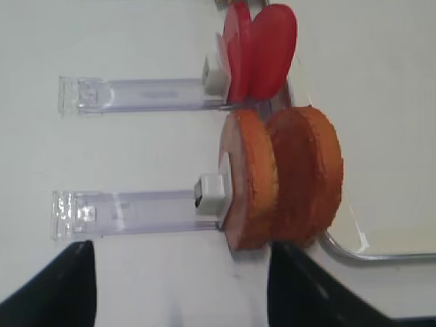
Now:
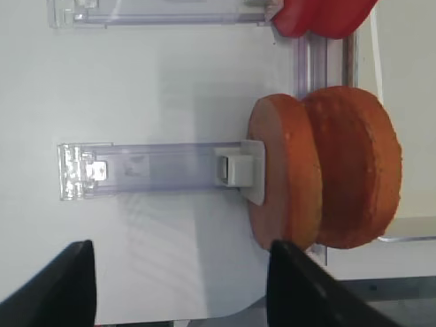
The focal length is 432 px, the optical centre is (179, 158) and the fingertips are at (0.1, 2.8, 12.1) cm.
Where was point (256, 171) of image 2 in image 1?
[225, 183]
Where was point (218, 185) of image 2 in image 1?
[197, 221]
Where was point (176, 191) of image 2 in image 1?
[160, 233]
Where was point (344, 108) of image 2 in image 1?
[292, 120]
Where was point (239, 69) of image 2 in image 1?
[208, 138]
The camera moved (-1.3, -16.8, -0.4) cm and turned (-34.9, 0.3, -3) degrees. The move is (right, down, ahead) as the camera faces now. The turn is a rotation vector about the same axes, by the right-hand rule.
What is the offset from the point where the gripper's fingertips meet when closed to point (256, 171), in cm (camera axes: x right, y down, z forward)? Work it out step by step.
Match in image 1: (225, 183)
Lens distortion: small
With the camera's turn undone = (225, 183) rotated by (34.9, -0.3, 3) degrees = (237, -104)
Shift in y = -104 − 171 = -275 px
Pixels from centre = -104 − 158 = -262 px
Depth = (focal length × move down − pixels from centre × move ahead) / shift = (432 × (-16.8) − (-262) × (-0.4)) / (-275) = (-7257.6 − 104.8) / (-275) = -7362.4 / (-275) = 26.8 cm
Right of the camera = (x − centre x) × depth / focal length = (256 − 179) × 26.8 / 432 = 4.8 cm
Down from the camera = (y − centre y) × depth / focal length = (171 − 158) × 26.8 / 432 = 0.8 cm
Offset = (right, down, depth) − fingertips = (4.8, 0.8, 26.8) − (0.1, 2.8, 12.1) = (4.7, -2.0, 14.7) cm
Between the fingers? no
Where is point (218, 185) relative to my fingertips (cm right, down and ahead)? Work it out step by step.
Match in image 1: (197, 221)
Lens distortion: small
With the camera's turn undone = (197, 221) rotated by (34.9, -0.3, 3) degrees = (200, -57)
Shift in y = -57 − 185 = -242 px
Pixels from centre = -57 − 158 = -215 px
Depth = (focal length × move down − pixels from centre × move ahead) / shift = (432 × (-16.8) − (-215) × (-0.4)) / (-242) = (-7257.6 − 86) / (-242) = -7343.6 / (-242) = 30.3 cm
Right of the camera = (x − centre x) × depth / focal length = (218 − 179) × 30.3 / 432 = 2.7 cm
Down from the camera = (y − centre y) × depth / focal length = (185 − 158) × 30.3 / 432 = 1.9 cm
Offset = (right, down, depth) − fingertips = (2.7, 1.9, 30.3) − (0.1, 2.8, 12.1) = (2.6, -0.9, 18.2) cm
Between the fingers? no
